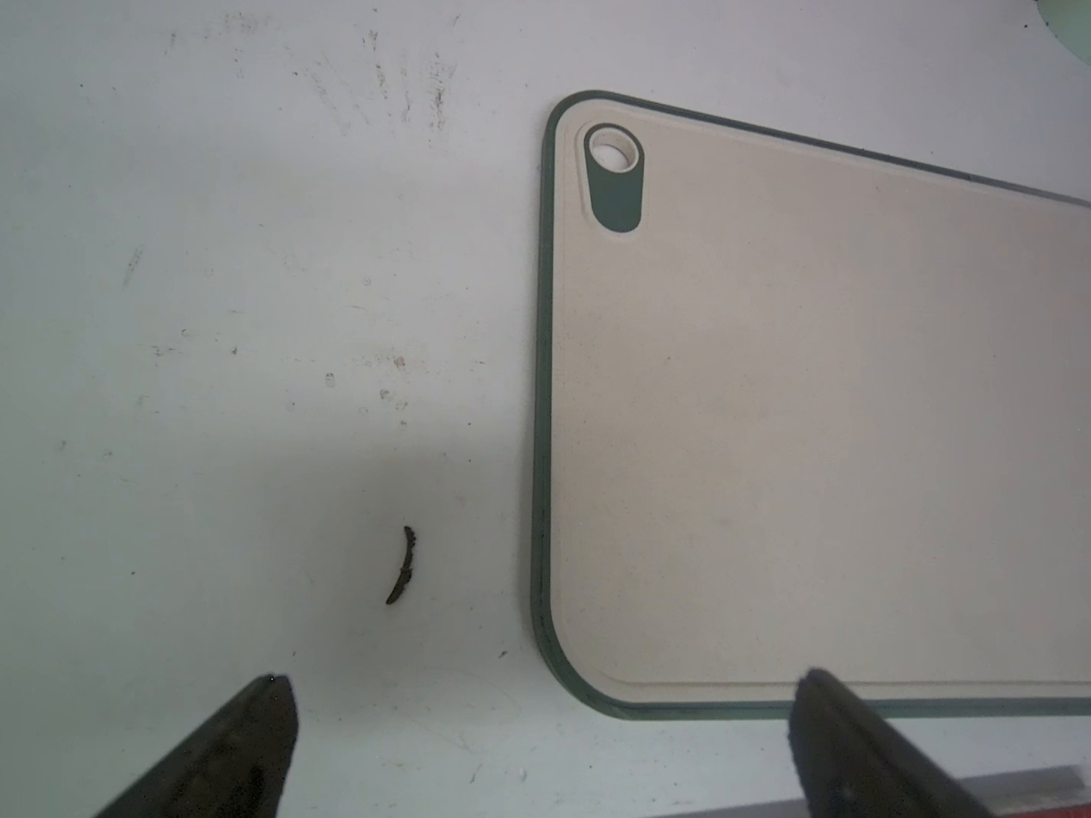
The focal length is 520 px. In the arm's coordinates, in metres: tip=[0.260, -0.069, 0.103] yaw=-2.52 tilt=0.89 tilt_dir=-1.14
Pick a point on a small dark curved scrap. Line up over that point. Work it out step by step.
Small dark curved scrap: at (407, 568)
Going straight down, the gripper lands at: (488, 669)
Gap right in the picture ≈ -0.030 m
Gap up in the picture ≈ 0.032 m
Picture right, in the arm's axes = (cos(yaw), sin(yaw)) = (cos(-2.52), sin(-2.52)) = (-0.813, -0.582)
Picture up, in the arm's axes = (-sin(yaw), cos(yaw)) = (0.582, -0.813)
Move = gap right × picture right + gap up × picture up = -0.030 × (-0.813, -0.582) + 0.032 × (0.582, -0.813) = (0.043, -0.009) m
Target = tip + move = (0.260, -0.069) + (0.043, -0.009) = (0.303, -0.078) m
Length of the move = √(0.043² + (-0.009)²) = 0.044 m
Lined up to begin with (within 0.02 m)? 0.044 ≥ 0.02, so no
